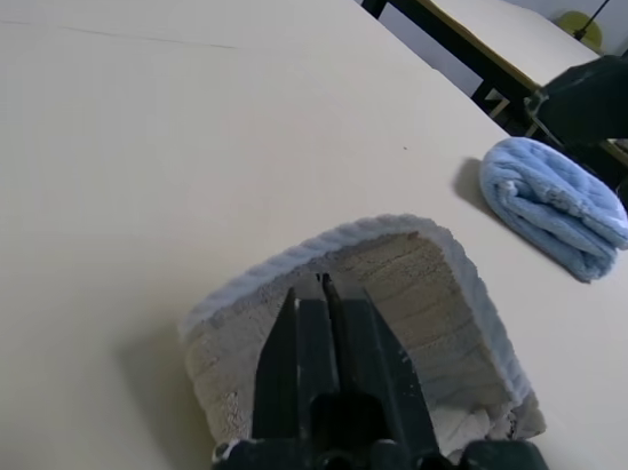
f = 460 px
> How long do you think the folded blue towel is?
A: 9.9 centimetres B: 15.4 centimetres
B
